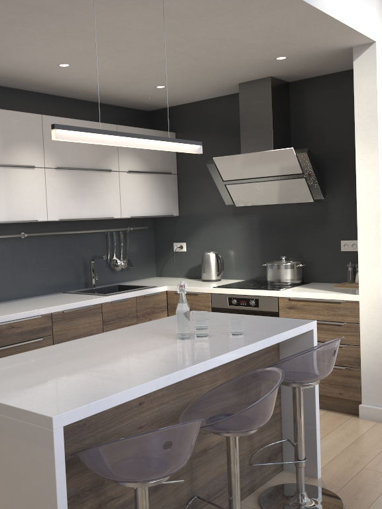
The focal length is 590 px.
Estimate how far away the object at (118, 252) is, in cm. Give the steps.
Edge pixels: (115, 230), (118, 271)
Actual span ≈ 37.5 cm
Apparent span = √((118 − 115)² + (271 − 230)²) = 41 px
Depth = focal length × actual span ÷ apparent span = 590 × 37.5 ÷ 41 = 539.6 cm
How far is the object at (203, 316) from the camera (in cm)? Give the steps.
Edge pixels: (176, 317), (242, 318)
Actual span ≈ 31.7 cm
Apparent span = √((242 − 176)² + (318 − 317)²) = 66 px
Depth = focal length × actual span ÷ apparent span = 590 × 31.7 ÷ 66 = 283.4 cm
